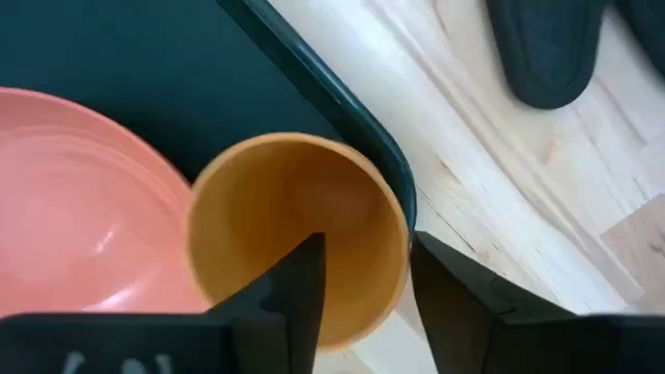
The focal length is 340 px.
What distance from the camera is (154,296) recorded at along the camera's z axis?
0.248 m

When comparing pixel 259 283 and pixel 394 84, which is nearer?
pixel 259 283

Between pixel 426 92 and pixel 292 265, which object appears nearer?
pixel 292 265

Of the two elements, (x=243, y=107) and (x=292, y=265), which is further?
(x=243, y=107)

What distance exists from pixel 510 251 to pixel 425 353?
0.314ft

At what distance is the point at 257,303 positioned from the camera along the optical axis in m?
0.061

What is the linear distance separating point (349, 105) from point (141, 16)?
0.141m

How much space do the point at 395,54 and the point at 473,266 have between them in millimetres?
160

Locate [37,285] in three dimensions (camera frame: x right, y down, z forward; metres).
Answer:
(-0.225, 0.075, 0.256)

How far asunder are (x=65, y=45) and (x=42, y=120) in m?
0.050

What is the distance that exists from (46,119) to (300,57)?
166 mm

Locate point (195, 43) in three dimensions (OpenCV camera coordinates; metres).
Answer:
(-0.085, -0.089, 0.210)

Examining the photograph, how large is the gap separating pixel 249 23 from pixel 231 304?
18.7 centimetres

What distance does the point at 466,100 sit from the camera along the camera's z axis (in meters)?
0.207

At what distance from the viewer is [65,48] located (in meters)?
0.218

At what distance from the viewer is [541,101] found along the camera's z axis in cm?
19.2

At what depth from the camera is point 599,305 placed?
22.8cm

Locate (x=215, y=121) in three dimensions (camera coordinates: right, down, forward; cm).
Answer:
(-7.6, -4.2, 21.9)

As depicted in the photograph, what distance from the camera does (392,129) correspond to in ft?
0.698

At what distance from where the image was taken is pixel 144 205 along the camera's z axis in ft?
0.771

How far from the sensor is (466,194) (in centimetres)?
21.9
